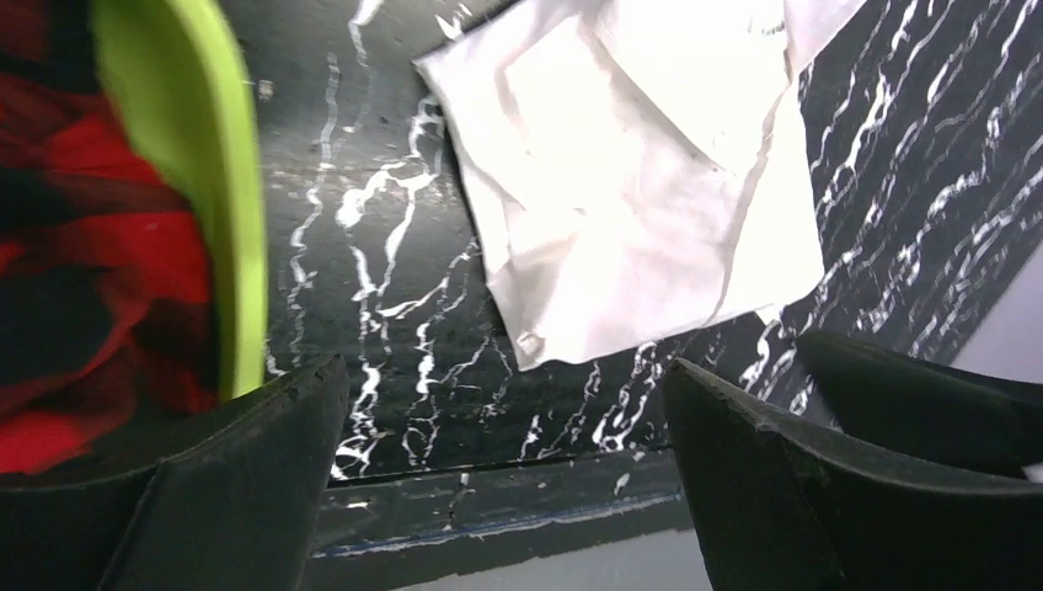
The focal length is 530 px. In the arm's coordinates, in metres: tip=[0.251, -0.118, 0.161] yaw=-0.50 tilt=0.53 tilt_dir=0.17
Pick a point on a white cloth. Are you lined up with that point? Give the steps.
White cloth: at (620, 107)
Going straight down, the gripper lands at: (382, 193)
Offset right in the picture ≈ 0.108 m
Offset up in the picture ≈ 0.040 m
Picture right, in the arm's axes = (cos(yaw), sin(yaw)) = (cos(-0.50), sin(-0.50)) = (0.878, -0.479)
Picture up, in the arm's axes = (-sin(yaw), cos(yaw)) = (0.479, 0.878)
Move = offset right × picture right + offset up × picture up = 0.108 × (0.878, -0.479) + 0.040 × (0.479, 0.878) = (0.114, -0.017) m
New position = tip + move = (0.251, -0.118) + (0.114, -0.017) = (0.365, -0.135) m
Length of the move = √(0.114² + (-0.017)²) = 0.115 m
Lined up (within 0.02 m)? 0.115 ≥ 0.02, so no
